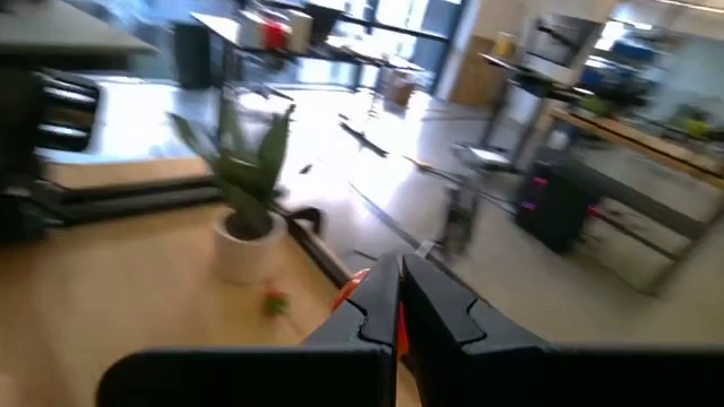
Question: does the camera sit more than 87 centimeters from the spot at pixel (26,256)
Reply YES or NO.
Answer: NO

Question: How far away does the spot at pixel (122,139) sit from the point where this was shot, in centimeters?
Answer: 232.7

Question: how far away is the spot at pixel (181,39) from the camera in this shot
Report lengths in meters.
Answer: 2.998

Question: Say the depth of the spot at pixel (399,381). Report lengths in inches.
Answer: 17.9

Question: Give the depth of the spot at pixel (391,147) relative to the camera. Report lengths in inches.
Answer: 138.7

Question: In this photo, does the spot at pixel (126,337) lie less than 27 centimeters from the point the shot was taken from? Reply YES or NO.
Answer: NO

